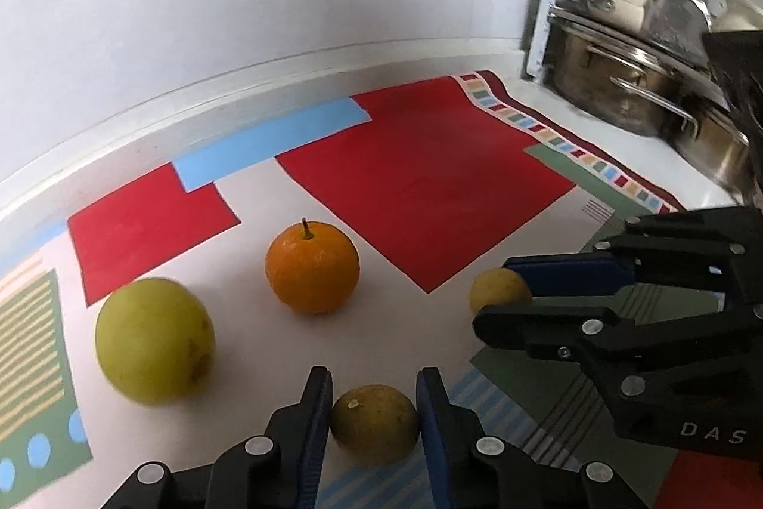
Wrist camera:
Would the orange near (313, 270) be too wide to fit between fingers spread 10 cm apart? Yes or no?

no

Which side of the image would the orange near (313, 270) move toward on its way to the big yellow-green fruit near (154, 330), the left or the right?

left

